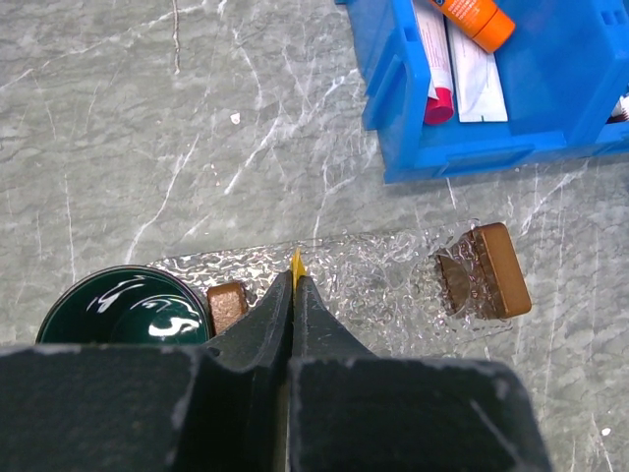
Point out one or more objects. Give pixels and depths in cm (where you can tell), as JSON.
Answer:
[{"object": "small brown block", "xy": [228, 303], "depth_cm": 21.5}, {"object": "clear tray", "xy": [393, 285]}, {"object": "toothpaste", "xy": [297, 262]}]

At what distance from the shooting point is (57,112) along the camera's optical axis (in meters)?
0.316

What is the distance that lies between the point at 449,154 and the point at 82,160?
29.0 cm

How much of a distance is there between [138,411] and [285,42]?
0.378 meters

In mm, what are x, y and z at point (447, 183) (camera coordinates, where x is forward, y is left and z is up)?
(340, -119, 49)

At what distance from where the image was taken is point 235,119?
33.2 centimetres

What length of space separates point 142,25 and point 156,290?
0.815 ft

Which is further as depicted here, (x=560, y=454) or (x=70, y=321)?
(x=560, y=454)

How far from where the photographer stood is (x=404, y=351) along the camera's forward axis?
30.2cm

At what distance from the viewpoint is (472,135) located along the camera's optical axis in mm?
349

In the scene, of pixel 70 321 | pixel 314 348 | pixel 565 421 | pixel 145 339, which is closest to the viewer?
pixel 314 348

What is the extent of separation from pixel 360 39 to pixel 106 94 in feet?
0.741

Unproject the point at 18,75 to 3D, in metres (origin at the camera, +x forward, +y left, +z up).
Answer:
(0.320, 0.248, 0.137)

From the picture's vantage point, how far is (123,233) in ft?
0.984

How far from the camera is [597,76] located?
264 millimetres

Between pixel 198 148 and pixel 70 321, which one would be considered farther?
pixel 198 148

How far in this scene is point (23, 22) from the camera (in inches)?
13.04

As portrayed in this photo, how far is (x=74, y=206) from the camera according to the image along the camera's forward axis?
0.986ft
